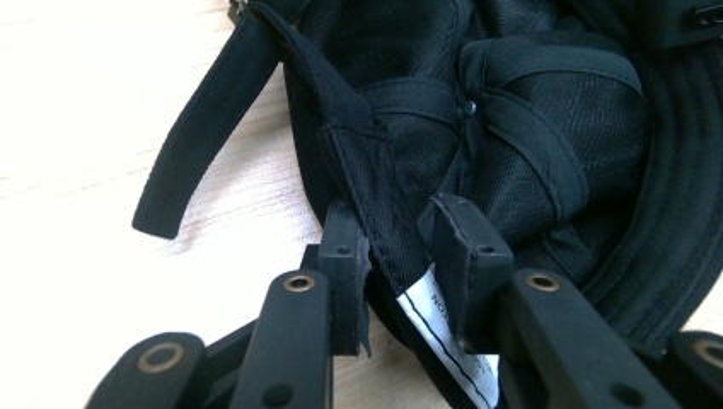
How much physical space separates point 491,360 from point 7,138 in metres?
0.163

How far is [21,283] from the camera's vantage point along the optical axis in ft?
0.353

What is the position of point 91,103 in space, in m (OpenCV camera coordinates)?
(-0.097, -0.037, 0.132)

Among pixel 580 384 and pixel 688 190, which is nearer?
pixel 580 384

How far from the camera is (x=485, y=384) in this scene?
0.271 ft

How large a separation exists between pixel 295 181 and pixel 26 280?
0.278 feet

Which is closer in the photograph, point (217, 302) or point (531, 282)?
point (531, 282)

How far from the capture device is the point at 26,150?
0.399ft

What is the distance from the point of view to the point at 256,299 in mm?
117

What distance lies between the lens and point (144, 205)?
0.092m

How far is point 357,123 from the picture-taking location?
0.316 feet

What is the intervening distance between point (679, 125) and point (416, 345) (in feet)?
0.442

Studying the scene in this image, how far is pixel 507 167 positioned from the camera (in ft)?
0.393

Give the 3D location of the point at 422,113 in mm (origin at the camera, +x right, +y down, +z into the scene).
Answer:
(21, -31, 127)

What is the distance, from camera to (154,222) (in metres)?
0.096

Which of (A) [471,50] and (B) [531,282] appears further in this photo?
(A) [471,50]

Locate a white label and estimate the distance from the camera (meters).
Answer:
[444,339], 0.083 meters

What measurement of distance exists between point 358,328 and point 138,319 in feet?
0.240
